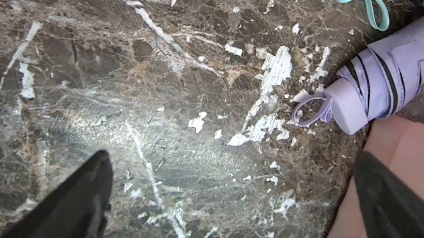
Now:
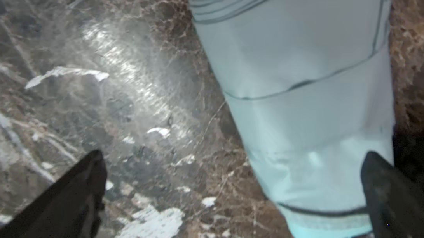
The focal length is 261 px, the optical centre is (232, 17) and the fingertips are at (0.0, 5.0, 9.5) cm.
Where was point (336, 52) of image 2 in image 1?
out of view
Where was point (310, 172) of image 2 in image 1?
out of view
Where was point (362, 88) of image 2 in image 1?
out of view
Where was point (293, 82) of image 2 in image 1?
out of view
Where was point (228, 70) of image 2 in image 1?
out of view
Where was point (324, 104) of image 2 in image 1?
out of view
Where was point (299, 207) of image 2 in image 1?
out of view
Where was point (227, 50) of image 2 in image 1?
out of view
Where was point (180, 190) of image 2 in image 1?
[277, 30]
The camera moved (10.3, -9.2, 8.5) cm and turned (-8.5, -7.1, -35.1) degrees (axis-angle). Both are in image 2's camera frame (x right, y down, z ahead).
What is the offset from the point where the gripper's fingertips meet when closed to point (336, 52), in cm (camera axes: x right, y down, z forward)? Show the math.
Same point in image 1: out of view, so can't triangulate
Estimated depth ≈ 9.1 cm
Right of the camera = (x - centre x) · depth / focal length = (336 - 232) · 9.1 / 261 = 3.6 cm
Down from the camera = (y - centre y) · depth / focal length = (52 - 17) · 9.1 / 261 = 1.2 cm
From the fingertips = (right, down, depth) - fingertips = (3.6, 1.2, 9.1) - (0.0, 5.0, 9.5) = (3.6, -3.8, -0.4) cm
Is that point where the fingertips would close? no
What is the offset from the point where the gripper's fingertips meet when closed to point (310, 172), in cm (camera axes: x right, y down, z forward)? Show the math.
Same point in image 1: out of view, so can't triangulate
Estimated depth ≈ 10.9 cm
Right of the camera ≈ 3.3 cm
Down from the camera ≈ 6.1 cm
From the fingertips = (right, down, depth) - fingertips = (3.3, 6.1, 10.9) - (0.0, 5.0, 9.5) = (3.3, 1.1, 1.4) cm
Is that point where the fingertips would close? maybe
